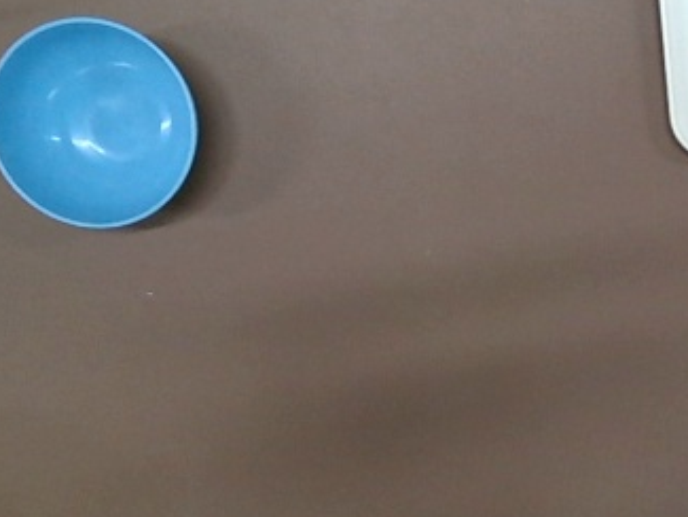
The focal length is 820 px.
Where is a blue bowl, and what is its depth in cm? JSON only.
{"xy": [92, 119], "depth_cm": 56.6}
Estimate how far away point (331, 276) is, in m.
0.606
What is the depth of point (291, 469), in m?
0.633
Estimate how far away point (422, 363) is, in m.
0.620
